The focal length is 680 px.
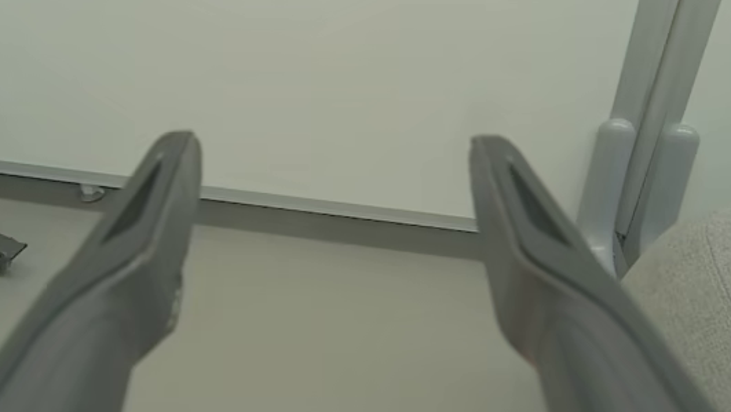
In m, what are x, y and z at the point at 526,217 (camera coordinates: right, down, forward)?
(0.021, 0.001, 0.094)

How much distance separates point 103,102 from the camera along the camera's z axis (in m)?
0.825

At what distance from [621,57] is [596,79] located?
34mm

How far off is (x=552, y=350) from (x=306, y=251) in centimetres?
83.3

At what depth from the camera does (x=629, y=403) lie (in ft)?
0.238

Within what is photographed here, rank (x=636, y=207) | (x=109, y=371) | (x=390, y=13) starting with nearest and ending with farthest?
(x=109, y=371) → (x=390, y=13) → (x=636, y=207)

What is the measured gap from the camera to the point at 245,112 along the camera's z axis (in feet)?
2.661

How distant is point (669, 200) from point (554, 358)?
783mm

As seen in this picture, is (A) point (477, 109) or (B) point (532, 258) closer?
(B) point (532, 258)

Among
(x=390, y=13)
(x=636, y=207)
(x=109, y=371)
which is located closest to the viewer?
(x=109, y=371)

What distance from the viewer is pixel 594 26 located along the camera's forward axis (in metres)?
0.711

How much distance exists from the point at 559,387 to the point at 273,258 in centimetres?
83.0

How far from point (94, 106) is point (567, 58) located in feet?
1.880

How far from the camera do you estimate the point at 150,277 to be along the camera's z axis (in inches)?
3.36

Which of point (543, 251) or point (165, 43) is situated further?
point (165, 43)

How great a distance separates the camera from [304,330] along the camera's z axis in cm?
80.1

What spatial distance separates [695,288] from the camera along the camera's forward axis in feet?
1.402

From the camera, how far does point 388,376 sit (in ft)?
2.486

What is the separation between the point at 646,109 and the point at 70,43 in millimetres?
674

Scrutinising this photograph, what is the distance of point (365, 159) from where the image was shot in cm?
83.2

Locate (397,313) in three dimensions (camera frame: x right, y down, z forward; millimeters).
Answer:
(35, 124, 832)

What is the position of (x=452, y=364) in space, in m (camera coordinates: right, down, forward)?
(0.091, 0.168, 0.776)
